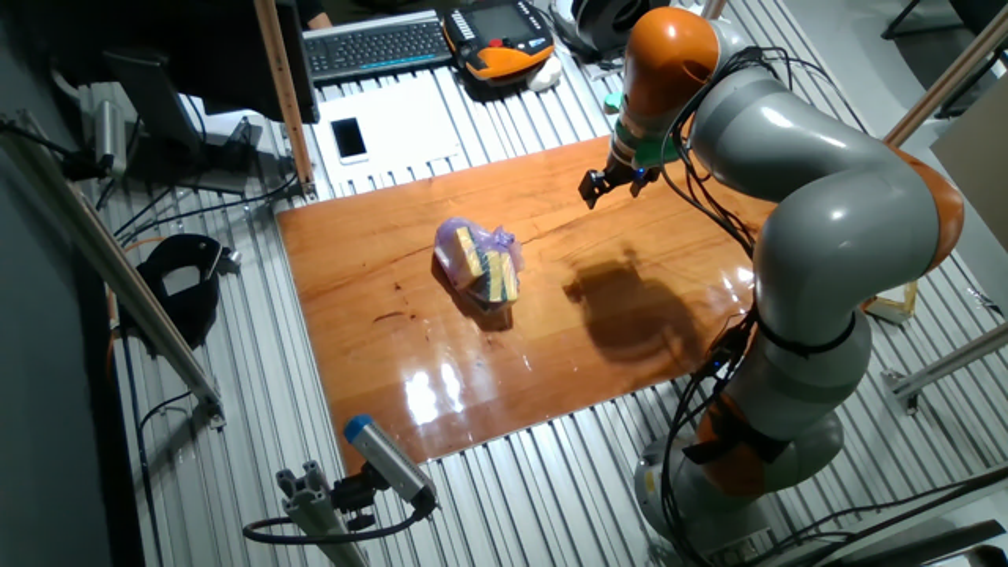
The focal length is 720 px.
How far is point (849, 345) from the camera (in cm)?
80.8
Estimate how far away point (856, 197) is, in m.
0.718
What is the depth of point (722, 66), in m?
1.000
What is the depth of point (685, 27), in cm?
95.5
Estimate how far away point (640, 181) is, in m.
1.290
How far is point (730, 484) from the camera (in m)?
0.970
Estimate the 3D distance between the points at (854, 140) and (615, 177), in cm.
49.7
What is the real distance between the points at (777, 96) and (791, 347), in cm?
29.4
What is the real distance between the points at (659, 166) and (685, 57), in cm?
33.1
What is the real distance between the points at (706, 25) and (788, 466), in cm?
60.7
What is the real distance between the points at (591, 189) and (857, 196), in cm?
58.5
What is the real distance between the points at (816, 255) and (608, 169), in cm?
57.9
